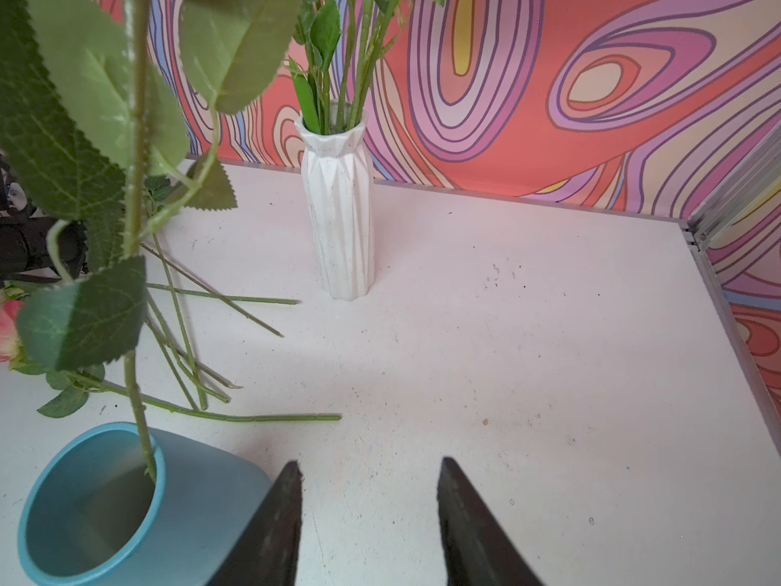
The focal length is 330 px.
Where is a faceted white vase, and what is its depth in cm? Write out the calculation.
Position in the image: (335, 166)
Edges: (309, 211), (371, 203)
Span in pixels = √((371 − 309)² + (211 − 203)²) = 63 px
Actual span ≈ 7.2 cm
Distance from the camera = focal length × actual span ÷ span in pixels = 330 × 7.2 ÷ 63 = 37.7 cm
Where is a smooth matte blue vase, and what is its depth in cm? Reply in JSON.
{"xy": [110, 528], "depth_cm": 22.4}
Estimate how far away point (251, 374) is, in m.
0.44
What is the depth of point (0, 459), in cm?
39.1
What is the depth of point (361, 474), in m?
0.37
